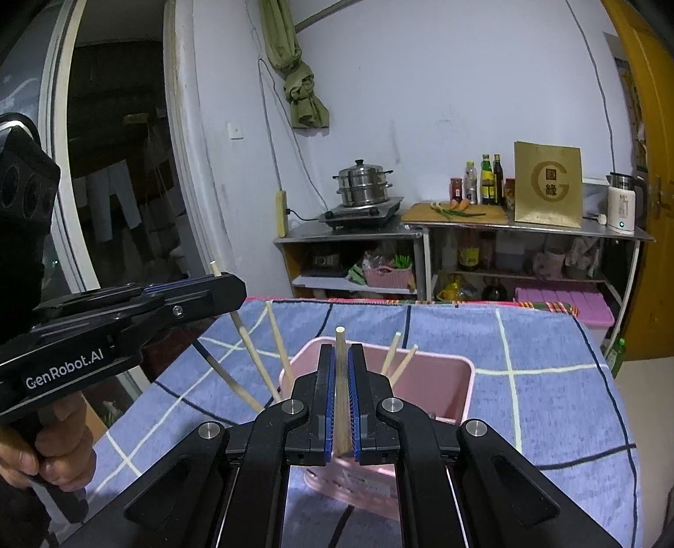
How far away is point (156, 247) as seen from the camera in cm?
285.7

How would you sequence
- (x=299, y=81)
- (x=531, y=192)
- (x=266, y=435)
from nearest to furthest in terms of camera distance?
(x=266, y=435), (x=531, y=192), (x=299, y=81)

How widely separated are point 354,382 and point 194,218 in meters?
1.27

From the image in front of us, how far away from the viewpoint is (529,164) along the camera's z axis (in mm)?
738

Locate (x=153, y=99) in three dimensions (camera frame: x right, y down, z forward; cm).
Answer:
(-185.0, -179.1, 181.3)

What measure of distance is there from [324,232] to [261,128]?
0.65 meters

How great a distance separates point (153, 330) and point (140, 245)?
350.2 cm

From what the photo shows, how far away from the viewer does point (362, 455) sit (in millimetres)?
64

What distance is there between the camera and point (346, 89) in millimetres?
1329

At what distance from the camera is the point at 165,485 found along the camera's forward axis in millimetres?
42

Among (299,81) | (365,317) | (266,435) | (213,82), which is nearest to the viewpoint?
(266,435)

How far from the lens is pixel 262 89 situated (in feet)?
3.80

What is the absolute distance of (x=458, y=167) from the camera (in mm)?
1250

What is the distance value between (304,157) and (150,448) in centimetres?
158.1

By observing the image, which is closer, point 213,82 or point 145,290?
point 145,290

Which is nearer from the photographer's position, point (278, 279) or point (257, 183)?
point (257, 183)

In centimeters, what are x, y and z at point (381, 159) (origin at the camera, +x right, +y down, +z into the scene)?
(25.4, -65.3, 143.4)

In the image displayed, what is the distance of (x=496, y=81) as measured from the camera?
940mm

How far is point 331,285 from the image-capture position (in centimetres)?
137.4

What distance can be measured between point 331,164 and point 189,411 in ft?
5.07

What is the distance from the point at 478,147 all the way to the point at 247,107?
46.72 inches

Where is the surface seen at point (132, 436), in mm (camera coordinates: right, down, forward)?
(-336, 260, 283)

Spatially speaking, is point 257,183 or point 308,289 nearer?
point 257,183
